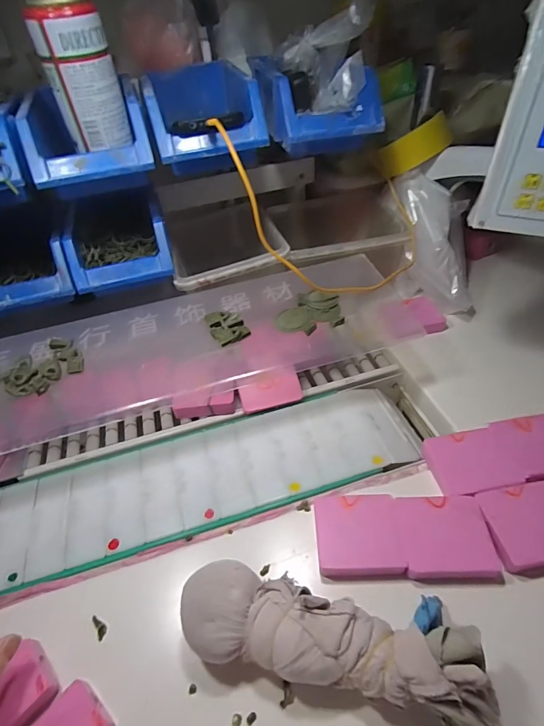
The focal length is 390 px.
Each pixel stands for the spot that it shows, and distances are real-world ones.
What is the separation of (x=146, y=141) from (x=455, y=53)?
749mm

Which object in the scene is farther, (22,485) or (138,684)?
(22,485)

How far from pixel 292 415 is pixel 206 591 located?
0.737 ft

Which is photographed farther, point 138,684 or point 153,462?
point 153,462

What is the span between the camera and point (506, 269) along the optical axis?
69.6 cm

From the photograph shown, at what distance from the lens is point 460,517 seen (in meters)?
0.365

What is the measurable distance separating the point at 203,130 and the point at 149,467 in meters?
0.380

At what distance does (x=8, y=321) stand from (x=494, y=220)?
2.550ft

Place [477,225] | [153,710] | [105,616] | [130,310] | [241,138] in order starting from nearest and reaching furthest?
[153,710] → [105,616] → [477,225] → [241,138] → [130,310]

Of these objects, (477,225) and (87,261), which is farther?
(87,261)

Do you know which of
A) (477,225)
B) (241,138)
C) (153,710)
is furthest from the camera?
(241,138)

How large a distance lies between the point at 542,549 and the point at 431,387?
220 millimetres

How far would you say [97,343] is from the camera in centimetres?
46.4

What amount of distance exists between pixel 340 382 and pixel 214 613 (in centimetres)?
31.6

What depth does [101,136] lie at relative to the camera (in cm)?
41.3

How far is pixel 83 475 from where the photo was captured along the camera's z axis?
446 mm

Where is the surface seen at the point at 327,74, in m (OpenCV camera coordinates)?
(0.073, -0.380, 0.511)

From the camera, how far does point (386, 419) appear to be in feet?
1.540

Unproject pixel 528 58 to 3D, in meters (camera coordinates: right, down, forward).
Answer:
(0.214, -0.253, 0.323)

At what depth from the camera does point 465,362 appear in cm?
56.3

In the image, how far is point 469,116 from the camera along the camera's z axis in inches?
23.46

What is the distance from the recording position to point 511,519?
361 millimetres

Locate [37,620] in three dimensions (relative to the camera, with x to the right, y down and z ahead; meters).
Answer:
(-0.208, 0.228, 0.344)
